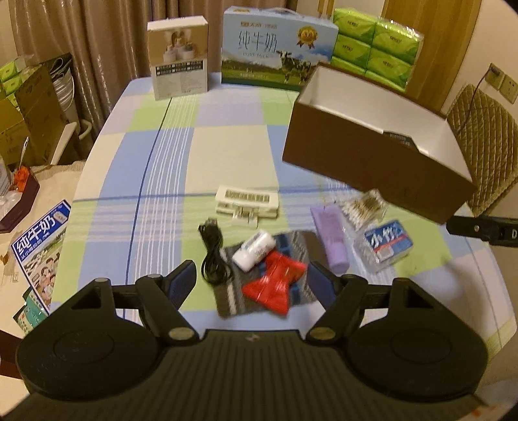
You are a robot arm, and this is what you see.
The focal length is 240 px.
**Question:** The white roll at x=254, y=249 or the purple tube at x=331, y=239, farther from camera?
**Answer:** the purple tube

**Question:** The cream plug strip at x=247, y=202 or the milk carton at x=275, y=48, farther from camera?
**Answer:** the milk carton

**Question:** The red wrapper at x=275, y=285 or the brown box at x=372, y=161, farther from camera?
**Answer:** the brown box

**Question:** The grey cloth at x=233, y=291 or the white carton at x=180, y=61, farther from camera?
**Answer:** the white carton

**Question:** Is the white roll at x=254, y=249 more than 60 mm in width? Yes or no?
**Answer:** no

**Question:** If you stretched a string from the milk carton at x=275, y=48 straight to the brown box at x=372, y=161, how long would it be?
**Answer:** around 36.9 cm

